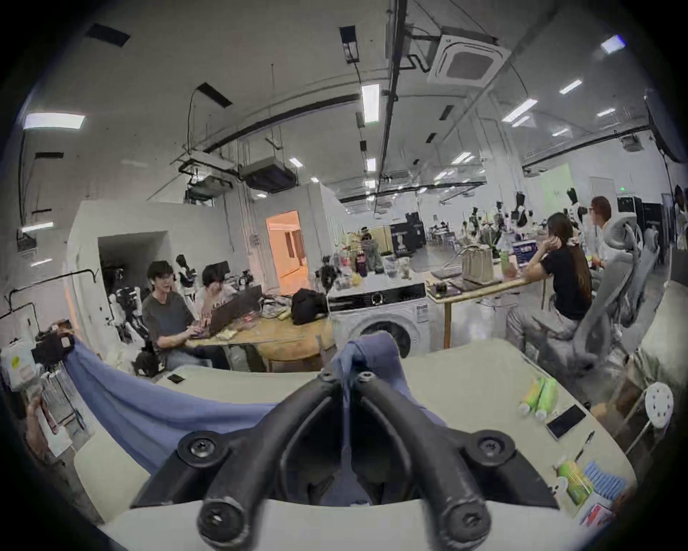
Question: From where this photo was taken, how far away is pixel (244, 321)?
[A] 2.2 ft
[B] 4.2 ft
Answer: B

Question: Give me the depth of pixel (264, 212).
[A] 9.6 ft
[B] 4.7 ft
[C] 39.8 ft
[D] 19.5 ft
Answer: D

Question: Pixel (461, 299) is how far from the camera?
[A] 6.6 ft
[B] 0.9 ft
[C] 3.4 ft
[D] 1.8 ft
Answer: C

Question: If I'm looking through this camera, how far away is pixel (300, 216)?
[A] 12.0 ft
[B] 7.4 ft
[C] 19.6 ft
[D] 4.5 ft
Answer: C

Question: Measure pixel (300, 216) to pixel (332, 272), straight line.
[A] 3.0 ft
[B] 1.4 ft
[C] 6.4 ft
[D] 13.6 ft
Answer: D

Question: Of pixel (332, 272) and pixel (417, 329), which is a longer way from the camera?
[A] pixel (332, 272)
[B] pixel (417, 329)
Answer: A

